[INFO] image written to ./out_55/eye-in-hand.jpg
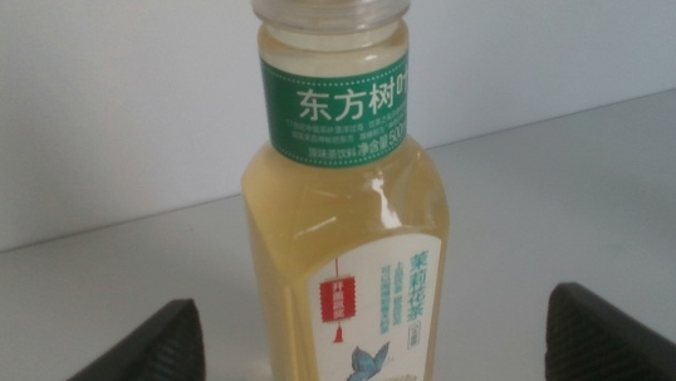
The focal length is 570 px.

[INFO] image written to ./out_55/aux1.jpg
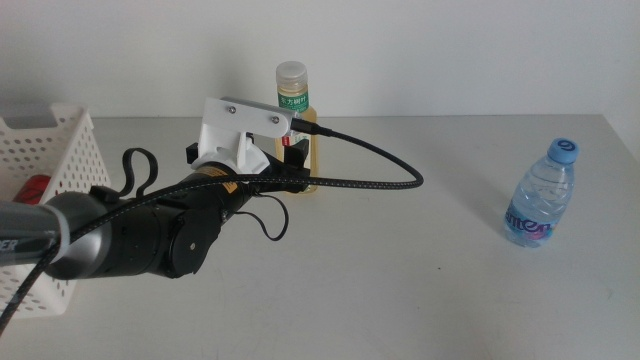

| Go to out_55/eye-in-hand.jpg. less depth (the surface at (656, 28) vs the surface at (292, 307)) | the surface at (292, 307) |
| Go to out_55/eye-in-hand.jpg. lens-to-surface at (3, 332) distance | 31.0 centimetres |
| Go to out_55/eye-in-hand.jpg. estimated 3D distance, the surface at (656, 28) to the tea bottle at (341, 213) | 37.4 centimetres |
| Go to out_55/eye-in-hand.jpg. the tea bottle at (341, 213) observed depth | 16.4 centimetres |
